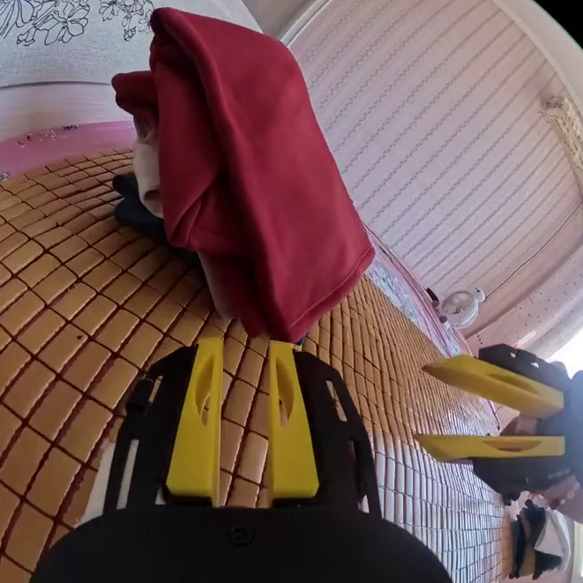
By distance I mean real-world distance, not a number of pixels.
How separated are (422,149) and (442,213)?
0.458 metres

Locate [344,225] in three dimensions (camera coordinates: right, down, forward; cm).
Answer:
(6.0, -7.5, 27.9)

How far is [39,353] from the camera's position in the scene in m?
0.092

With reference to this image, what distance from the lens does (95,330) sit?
12.8 cm

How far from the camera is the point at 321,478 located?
0.186 feet

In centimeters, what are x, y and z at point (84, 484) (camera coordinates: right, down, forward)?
(-9.9, 9.0, 6.6)

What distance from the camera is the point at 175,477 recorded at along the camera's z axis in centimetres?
4.9

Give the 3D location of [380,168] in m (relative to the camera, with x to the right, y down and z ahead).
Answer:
(0.570, -0.783, 1.452)

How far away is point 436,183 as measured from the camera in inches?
57.52

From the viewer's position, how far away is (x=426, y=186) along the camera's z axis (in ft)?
4.870

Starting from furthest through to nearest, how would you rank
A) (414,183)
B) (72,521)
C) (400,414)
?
(414,183), (400,414), (72,521)

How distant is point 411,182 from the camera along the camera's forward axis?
148.3cm

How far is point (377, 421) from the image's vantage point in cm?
29.4

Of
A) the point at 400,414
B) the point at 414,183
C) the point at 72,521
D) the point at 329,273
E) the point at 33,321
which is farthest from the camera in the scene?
the point at 414,183

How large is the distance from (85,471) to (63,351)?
0.073 metres

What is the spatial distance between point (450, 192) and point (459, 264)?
587 mm

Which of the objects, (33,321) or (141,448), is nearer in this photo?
(141,448)

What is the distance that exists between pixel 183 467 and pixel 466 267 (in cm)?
228.5

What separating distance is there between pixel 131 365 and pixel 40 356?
60 mm

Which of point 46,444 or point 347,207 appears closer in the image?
point 46,444

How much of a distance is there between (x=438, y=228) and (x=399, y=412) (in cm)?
170.4

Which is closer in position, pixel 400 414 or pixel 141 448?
pixel 141 448

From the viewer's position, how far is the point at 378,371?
1.280 ft
